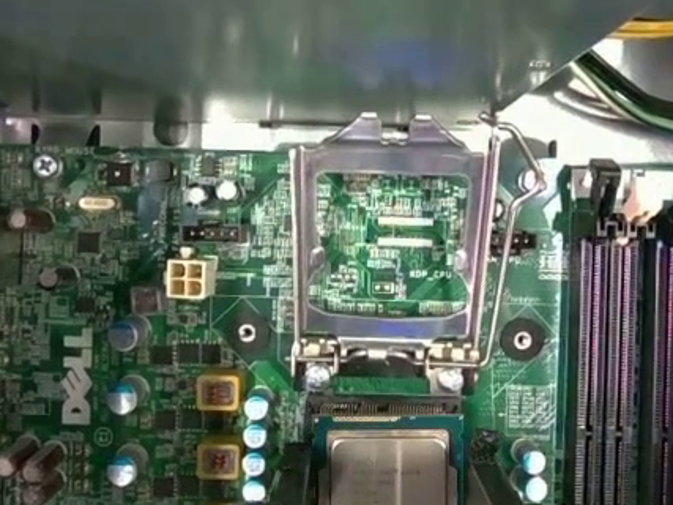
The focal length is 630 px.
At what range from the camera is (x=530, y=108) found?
0.579ft

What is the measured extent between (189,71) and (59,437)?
11.3 centimetres

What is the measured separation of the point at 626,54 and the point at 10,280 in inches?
7.21

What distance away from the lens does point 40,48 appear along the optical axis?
0.337 ft

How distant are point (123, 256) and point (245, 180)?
0.039 meters

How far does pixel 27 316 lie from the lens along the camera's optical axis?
17.3 cm

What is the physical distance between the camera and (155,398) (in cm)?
17.3

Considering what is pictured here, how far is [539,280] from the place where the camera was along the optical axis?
170 millimetres

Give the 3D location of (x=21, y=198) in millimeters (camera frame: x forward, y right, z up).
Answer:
(172, -86, 15)

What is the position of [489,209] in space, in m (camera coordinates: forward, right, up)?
(0.146, 0.036, 0.010)

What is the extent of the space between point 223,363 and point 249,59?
3.66 inches

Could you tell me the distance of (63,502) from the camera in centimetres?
17.5

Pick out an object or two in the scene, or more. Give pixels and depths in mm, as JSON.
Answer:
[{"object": "open socket", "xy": [386, 407], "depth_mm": 161}, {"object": "cpu", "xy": [390, 494], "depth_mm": 154}, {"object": "load plate", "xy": [309, 245], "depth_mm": 164}]

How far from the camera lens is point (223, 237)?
170 millimetres

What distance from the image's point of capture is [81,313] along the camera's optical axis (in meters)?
0.172
